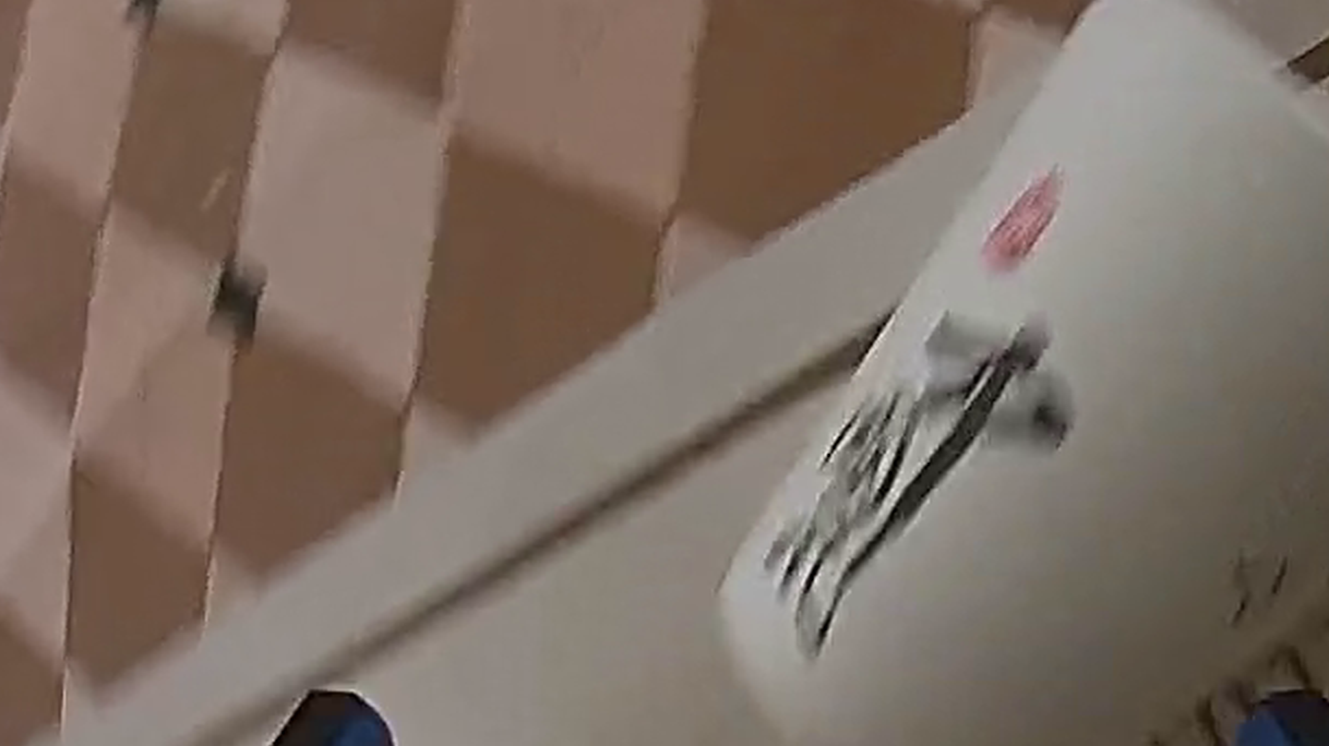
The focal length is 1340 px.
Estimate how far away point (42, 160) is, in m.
0.285
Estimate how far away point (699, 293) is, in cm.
21.6
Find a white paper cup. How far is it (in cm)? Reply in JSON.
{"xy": [1205, 347], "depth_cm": 12.2}
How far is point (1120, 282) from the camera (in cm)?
12.5
